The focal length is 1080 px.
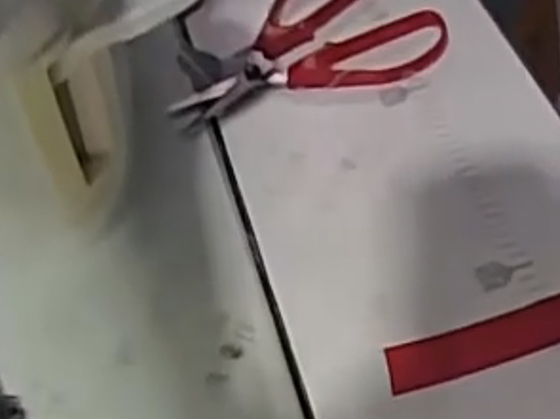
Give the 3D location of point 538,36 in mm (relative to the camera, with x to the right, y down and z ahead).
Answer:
(362, -242, 1498)

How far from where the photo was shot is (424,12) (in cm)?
43.6

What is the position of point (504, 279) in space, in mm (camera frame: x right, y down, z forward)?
(72, 23, 346)

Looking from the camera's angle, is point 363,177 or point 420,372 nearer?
point 420,372

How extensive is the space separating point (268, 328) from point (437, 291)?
56 mm

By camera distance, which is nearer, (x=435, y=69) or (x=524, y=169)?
(x=524, y=169)

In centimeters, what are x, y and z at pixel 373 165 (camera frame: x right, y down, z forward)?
(3.4, -1.6, 39.2)

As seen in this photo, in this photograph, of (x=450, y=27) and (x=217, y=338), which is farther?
(x=450, y=27)

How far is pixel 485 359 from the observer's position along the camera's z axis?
326 mm

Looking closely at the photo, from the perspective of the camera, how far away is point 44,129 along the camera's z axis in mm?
336

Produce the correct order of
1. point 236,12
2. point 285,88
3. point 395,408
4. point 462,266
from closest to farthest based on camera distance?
point 395,408, point 462,266, point 285,88, point 236,12

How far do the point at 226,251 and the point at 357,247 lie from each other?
0.149 feet

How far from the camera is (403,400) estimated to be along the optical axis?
321 mm

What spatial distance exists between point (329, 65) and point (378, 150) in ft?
0.157

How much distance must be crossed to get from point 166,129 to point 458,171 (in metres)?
0.119

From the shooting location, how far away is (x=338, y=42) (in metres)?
0.435

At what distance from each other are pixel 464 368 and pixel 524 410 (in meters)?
0.023

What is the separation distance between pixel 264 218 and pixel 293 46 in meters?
0.098

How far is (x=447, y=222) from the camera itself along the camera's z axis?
368 millimetres

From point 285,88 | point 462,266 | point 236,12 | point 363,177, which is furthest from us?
point 236,12

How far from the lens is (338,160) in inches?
15.62

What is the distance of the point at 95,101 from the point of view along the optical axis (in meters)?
0.354

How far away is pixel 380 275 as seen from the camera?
35.8cm
